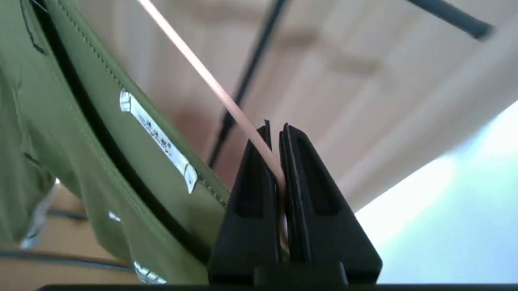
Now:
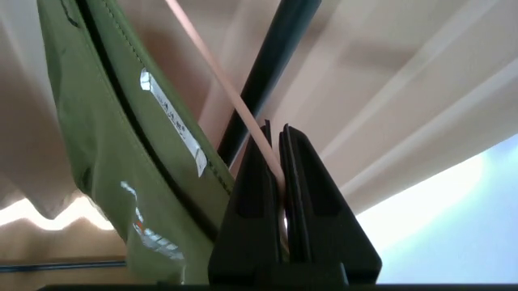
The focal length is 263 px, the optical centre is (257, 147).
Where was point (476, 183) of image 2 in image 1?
[446, 183]
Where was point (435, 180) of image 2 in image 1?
[414, 182]
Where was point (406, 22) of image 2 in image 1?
[374, 40]
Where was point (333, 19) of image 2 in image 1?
[321, 34]
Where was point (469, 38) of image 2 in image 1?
[420, 55]
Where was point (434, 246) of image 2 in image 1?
[413, 243]
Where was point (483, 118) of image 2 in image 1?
[444, 123]
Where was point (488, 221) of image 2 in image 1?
[456, 215]
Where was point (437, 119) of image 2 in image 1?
[408, 121]
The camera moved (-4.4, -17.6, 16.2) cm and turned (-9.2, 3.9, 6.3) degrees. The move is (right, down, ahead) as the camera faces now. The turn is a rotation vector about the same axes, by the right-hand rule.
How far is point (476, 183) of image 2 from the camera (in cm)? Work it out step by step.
In image 1: (446, 183)
Lens distortion: small
Corrected for the turn = (446, 183) rotated by (9.2, -3.9, -6.3) degrees = (420, 121)
Disparity in y = 121 − 183 = -62 px
Pixels from centre = 121 − 147 = -26 px
Depth = (focal length × move down − pixels from centre × move ahead) / disparity = (263 × (-17.6) − (-26) × 16.2) / (-62) = (-4628.8 − (-421.2)) / (-62) = -4207.6 / (-62) = 67.9 cm
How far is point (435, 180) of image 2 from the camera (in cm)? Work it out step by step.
In image 1: (414, 182)
Lens distortion: small
Corrected for the turn = (414, 182) rotated by (9.2, -3.9, -6.3) degrees = (391, 123)
Disparity in y = 123 − 180 = -57 px
Pixels from centre = 123 − 147 = -24 px
Depth = (focal length × move down − pixels from centre × move ahead) / disparity = (263 × (-17.6) − (-24) × 16.2) / (-57) = (-4628.8 − (-388.8)) / (-57) = -4240 / (-57) = 74.4 cm
